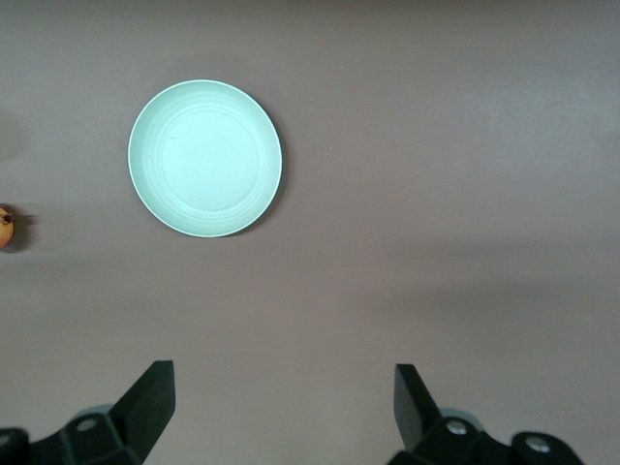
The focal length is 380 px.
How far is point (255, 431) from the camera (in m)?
0.648
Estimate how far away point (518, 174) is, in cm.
56.4
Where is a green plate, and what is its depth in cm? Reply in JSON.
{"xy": [205, 152], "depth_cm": 56.8}
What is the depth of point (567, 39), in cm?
53.1
